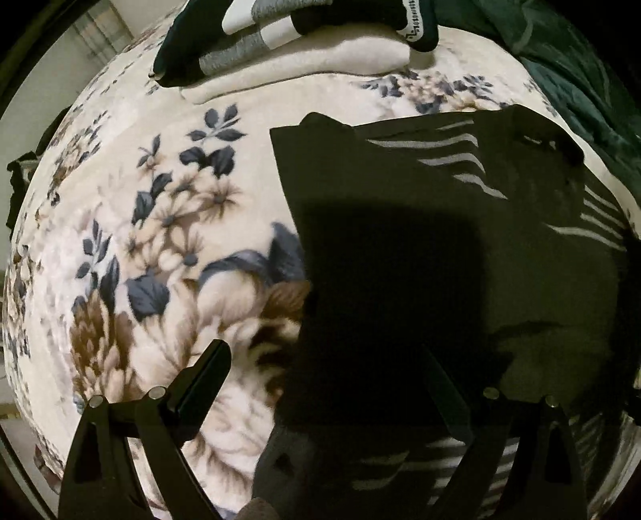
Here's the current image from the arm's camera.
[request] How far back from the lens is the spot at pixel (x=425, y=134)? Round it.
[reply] Close to 0.16 metres.
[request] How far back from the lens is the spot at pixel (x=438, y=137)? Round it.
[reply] Close to 0.16 metres.
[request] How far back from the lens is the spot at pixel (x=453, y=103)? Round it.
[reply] Close to 0.17 metres.
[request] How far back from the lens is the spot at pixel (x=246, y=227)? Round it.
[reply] Close to 0.16 metres.
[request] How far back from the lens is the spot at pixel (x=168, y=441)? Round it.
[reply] Close to 0.05 metres.
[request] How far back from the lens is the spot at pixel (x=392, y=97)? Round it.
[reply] Close to 0.18 metres.
